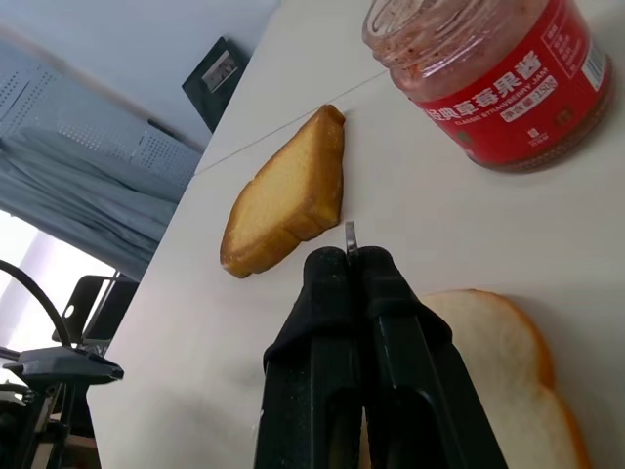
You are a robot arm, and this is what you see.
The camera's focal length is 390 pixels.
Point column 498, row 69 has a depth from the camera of 11.9 centimetres.
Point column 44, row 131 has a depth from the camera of 125.5 centimetres.
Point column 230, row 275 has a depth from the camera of 34.4 centimetres.
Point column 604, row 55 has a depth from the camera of 13.4 centimetres.
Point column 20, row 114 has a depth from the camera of 122.4 centimetres.
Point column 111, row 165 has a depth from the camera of 133.7 centimetres.
